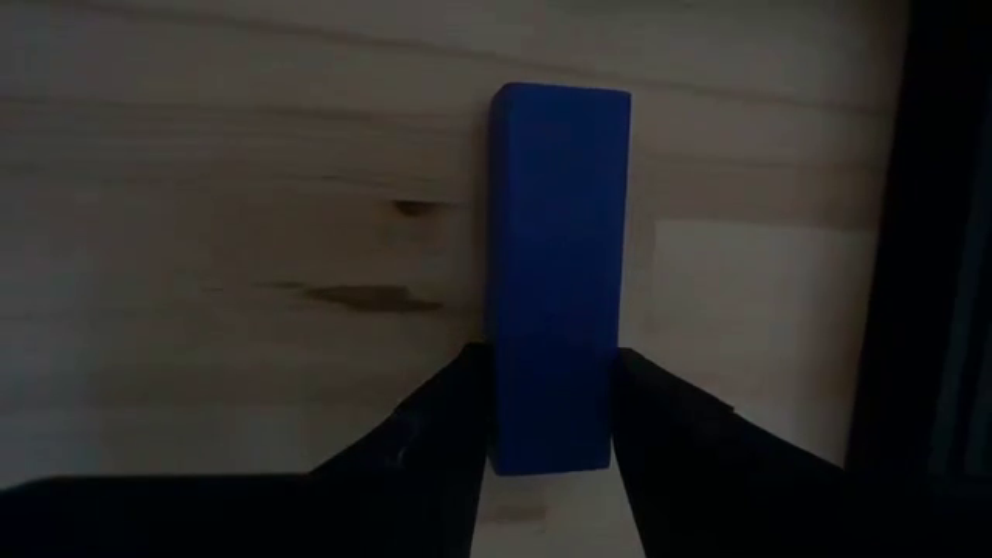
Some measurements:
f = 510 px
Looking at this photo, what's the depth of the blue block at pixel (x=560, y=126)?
about 3.6 inches
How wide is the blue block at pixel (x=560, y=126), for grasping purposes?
about 1.0 inches
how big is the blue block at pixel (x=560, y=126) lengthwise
about 2.8 inches
